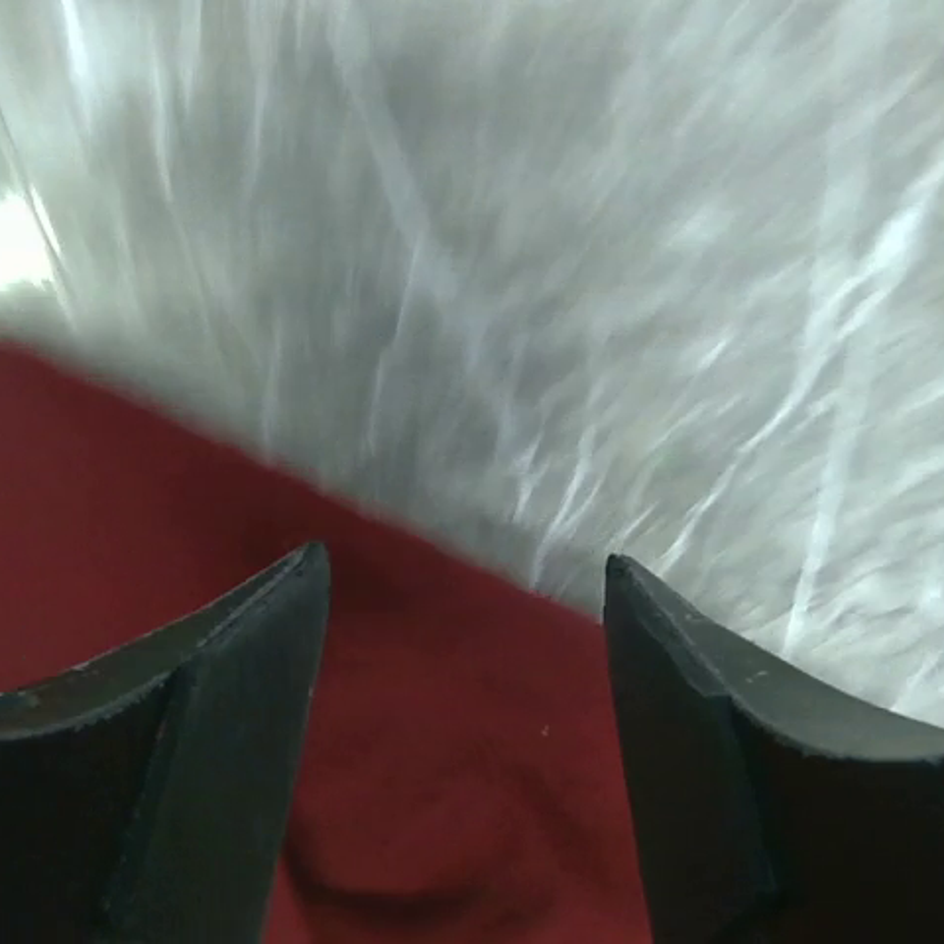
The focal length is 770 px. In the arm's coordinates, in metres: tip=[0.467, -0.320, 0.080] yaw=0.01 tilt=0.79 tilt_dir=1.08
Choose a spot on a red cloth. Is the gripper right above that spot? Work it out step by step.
Red cloth: pixel (50, 520)
Where the gripper would land: (384, 507)
Offset right in the image ~ -0.073 m
Offset up in the image ~ 0.007 m
Image right, in the arm's axes = (cos(yaw), sin(yaw)) = (cos(0.01), sin(0.01)) = (1.000, 0.010)
Image up, in the arm's axes = (-sin(yaw), cos(yaw)) = (-0.010, 1.000)
Move = offset right * image right + offset up * image up = -0.073 * (1.000, 0.010) + 0.007 * (-0.010, 1.000) = (-0.073, 0.006) m
New position = tip + move = (0.467, -0.320) + (-0.073, 0.006) = (0.394, -0.314) m
Length of the move = sqrt((-0.073)**2 + 0.006**2) = 0.073 m
Lined up (within 0.02 m)? 0.073 >= 0.02, so no
